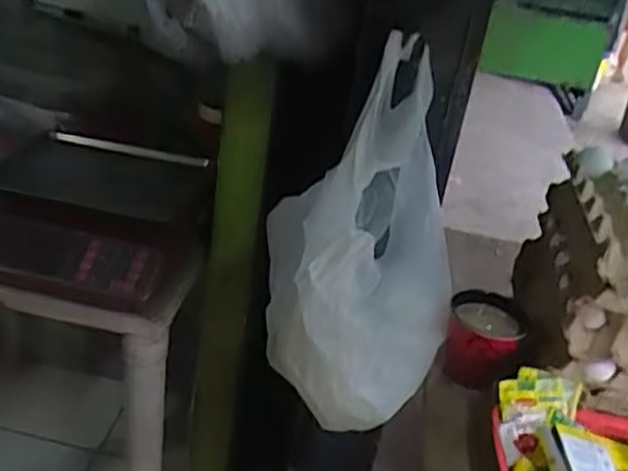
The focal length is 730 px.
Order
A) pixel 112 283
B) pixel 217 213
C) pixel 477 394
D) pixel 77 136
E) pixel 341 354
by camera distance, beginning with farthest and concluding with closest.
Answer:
pixel 77 136, pixel 217 213, pixel 112 283, pixel 477 394, pixel 341 354

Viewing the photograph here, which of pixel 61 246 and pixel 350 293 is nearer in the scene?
pixel 350 293

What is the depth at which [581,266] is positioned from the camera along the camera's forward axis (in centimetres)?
77.4

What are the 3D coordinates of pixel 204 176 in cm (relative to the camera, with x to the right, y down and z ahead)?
(-17.8, -9.6, 117.6)

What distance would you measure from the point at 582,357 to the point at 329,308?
260mm

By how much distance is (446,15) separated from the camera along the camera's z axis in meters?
0.760

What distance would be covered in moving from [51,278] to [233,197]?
0.945 feet

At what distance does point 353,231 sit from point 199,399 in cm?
86.1

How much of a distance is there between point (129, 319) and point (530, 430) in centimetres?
54.0

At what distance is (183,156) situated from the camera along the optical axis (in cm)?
116.8

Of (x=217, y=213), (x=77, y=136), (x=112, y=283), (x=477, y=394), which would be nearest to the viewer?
(x=477, y=394)

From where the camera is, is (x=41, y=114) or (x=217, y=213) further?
(x=41, y=114)

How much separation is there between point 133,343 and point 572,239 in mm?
594

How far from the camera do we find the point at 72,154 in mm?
1310

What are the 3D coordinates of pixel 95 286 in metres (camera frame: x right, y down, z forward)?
(-0.295, 0.069, 0.967)

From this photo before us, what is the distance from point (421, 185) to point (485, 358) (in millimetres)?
201

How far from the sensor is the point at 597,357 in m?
0.738

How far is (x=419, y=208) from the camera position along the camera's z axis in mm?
834

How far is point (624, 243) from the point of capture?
0.701 metres

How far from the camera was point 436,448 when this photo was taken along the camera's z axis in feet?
2.386

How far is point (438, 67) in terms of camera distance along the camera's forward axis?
788 mm

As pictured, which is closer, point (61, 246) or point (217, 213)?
point (61, 246)

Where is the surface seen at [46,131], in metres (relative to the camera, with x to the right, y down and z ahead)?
(-0.468, -0.181, 1.247)
